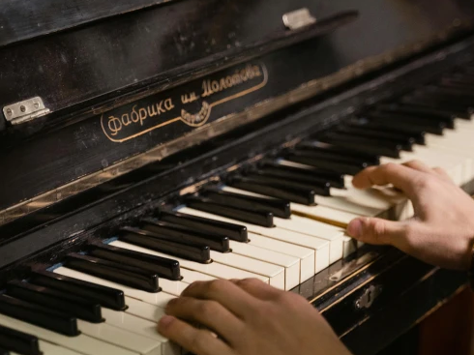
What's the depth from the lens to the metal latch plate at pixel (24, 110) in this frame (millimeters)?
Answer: 1106 mm
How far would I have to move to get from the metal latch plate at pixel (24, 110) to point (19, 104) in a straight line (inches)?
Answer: 0.3 in
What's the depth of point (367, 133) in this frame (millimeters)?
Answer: 1414 mm
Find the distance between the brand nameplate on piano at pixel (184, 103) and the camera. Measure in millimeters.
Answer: 1255 mm
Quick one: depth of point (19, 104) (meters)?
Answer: 1.102 m
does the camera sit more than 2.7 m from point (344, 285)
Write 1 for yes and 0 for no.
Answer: 0
